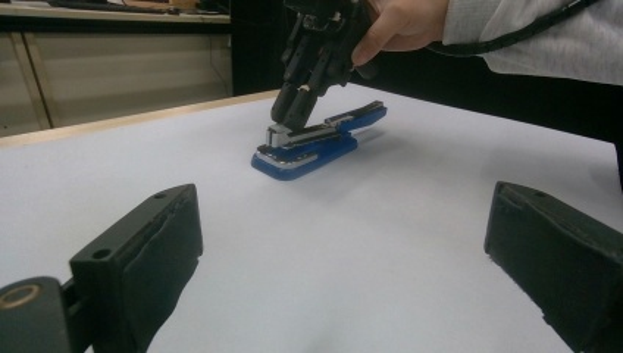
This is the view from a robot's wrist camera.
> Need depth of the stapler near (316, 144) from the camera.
It's roughly 35.0 cm from the lens.
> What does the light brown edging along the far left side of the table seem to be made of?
Wood
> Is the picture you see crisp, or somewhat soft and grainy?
Somewhat soft and grainy
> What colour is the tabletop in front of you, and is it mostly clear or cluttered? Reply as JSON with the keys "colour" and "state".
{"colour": "white", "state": "mostly clear"}
